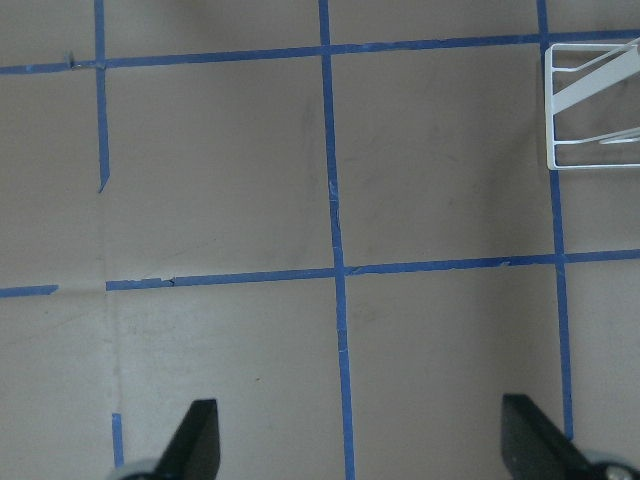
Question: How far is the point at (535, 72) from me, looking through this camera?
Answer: 0.500 meters.

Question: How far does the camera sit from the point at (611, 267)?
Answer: 0.499 meters.

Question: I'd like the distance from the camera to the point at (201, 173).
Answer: 0.497 meters.

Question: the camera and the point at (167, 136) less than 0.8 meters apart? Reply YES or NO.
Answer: YES.

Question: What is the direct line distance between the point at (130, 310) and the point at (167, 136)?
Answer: 0.191 meters.

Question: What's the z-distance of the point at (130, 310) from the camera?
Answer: 0.495 meters.

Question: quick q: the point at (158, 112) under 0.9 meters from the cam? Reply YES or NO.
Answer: YES.

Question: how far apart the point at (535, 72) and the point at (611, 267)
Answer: 0.227 meters.

